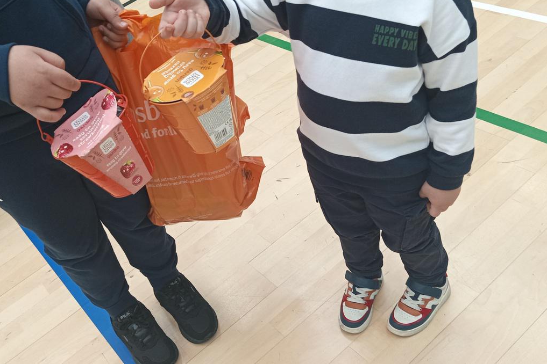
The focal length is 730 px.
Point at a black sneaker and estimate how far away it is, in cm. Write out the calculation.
Location: (189, 310)
Opposite edges: (169, 283), (210, 339)
Span in pixels = √((210 - 169)² + (339 - 283)²) = 69 px
Physical span ≈ 16.0 cm
Distance from the camera = focal length · physical span / span in pixels = 730 · 16.0 / 69 = 169.3 cm
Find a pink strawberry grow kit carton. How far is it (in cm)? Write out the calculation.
Location: (102, 145)
Opposite edges: (75, 114), (139, 189)
Span in pixels = √((139 - 75)² + (189 - 114)²) = 99 px
Physical span ≈ 16.3 cm
Distance from the camera = focal length · physical span / span in pixels = 730 · 16.3 / 99 = 120.2 cm
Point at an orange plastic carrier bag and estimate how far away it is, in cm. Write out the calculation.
Location: (164, 143)
Opposite edges: (123, 13), (222, 219)
Span in pixels = √((222 - 123)² + (219 - 13)²) = 229 px
Physical span ≈ 44.7 cm
Distance from the camera = focal length · physical span / span in pixels = 730 · 44.7 / 229 = 142.5 cm
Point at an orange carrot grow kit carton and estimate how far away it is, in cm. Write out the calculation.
Location: (195, 97)
Opposite edges: (176, 55), (218, 150)
Span in pixels = √((218 - 176)² + (150 - 55)²) = 104 px
Physical span ≈ 17.3 cm
Distance from the camera = focal length · physical span / span in pixels = 730 · 17.3 / 104 = 121.4 cm
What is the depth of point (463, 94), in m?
1.175
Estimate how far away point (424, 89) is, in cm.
122.0
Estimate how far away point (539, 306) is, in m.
1.576
